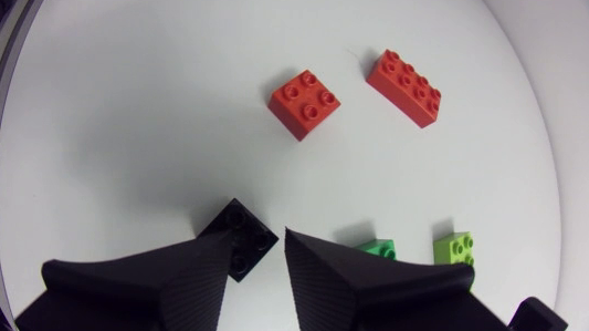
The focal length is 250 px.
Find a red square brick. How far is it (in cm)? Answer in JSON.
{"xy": [305, 103], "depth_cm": 14.3}
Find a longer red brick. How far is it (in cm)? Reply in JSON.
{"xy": [405, 86], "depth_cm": 16.0}
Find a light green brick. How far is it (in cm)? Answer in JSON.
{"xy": [454, 247], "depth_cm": 13.9}
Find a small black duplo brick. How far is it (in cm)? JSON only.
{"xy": [241, 236], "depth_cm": 12.3}
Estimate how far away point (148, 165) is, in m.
0.140
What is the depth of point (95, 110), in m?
0.142
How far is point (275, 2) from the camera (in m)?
0.185
